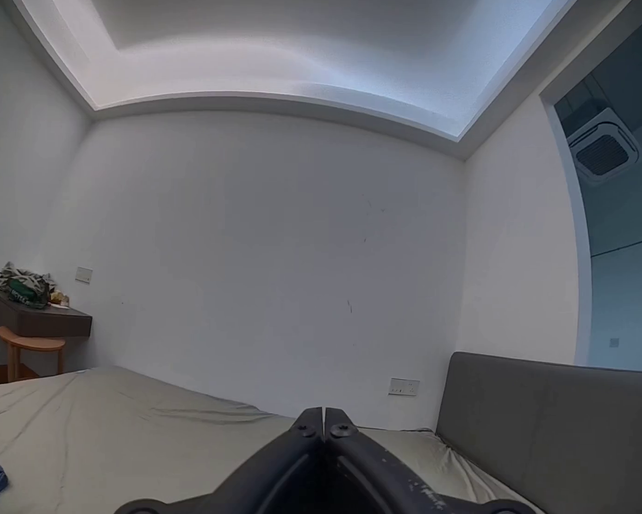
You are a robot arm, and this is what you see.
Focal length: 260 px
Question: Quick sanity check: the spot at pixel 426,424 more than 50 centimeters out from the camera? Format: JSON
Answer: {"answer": true}

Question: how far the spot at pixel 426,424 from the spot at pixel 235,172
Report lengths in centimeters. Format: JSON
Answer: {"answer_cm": 191.7}

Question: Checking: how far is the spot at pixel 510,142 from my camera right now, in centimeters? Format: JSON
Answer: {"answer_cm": 117.8}

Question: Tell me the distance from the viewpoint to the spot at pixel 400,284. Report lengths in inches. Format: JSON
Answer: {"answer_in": 56.6}

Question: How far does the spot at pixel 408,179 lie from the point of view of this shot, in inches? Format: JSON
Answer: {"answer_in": 63.8}

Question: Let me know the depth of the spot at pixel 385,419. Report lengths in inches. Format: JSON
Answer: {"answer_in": 48.5}

